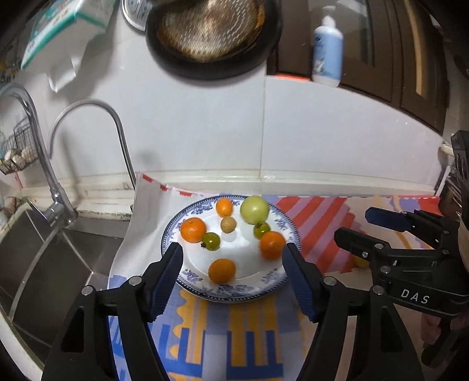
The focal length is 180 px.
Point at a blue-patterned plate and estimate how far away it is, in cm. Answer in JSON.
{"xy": [258, 277], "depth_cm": 22.4}
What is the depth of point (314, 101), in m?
0.270
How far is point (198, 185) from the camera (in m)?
0.365
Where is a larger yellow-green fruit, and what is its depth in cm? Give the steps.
Location: (254, 208)
Opposite edges: (240, 209), (268, 209)
Apparent size = 268 - 240 = 28 px
Physical size ~ 4.7 cm
Depth = focal length * physical size / apparent size = 180 * 4.7 / 28 = 30.2 cm
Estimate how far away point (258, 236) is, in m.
0.276
